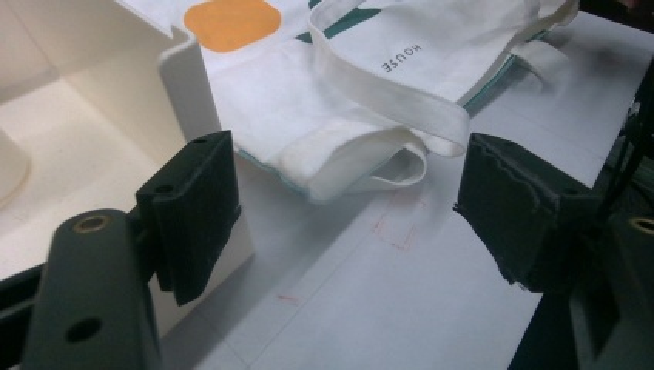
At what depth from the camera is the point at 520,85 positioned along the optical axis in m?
0.340

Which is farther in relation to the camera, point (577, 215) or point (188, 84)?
point (188, 84)

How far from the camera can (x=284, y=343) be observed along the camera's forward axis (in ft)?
0.616

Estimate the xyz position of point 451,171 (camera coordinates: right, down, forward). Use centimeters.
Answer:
(9.9, -1.1, 26.7)

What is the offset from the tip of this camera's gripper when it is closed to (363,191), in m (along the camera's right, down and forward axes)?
(0.022, 0.010, 0.142)

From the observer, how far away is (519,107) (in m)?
0.321

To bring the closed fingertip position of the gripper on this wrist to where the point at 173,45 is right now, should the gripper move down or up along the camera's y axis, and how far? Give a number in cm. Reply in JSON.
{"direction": "up", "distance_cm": 4.3}

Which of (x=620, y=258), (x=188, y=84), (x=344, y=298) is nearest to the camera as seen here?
(x=620, y=258)

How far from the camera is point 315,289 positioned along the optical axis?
0.679 feet

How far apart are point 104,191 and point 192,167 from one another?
196mm

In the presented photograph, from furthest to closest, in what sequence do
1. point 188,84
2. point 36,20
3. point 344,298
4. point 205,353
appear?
point 36,20 > point 344,298 > point 205,353 > point 188,84

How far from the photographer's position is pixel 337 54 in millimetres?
225

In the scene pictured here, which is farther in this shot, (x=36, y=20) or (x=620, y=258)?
(x=36, y=20)

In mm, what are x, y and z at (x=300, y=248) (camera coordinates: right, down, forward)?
(-18, 42, 222)

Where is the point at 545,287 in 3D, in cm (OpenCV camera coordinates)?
(5.2, 2.4, 7.9)

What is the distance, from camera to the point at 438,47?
0.343 metres

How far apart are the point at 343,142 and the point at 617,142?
11.52 inches

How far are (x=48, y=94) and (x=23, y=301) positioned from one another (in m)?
0.309

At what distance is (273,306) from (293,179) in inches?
3.05

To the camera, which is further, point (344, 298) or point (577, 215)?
point (344, 298)

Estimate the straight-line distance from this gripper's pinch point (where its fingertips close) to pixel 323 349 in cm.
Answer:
12.5

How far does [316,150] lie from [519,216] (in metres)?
0.128

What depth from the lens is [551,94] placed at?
0.335 m

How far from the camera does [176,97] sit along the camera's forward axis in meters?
0.103

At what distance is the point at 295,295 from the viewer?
204mm

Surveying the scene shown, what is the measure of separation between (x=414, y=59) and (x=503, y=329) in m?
0.247

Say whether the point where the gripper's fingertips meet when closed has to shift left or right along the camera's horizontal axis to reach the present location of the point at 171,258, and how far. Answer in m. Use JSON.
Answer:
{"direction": "left", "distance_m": 0.041}
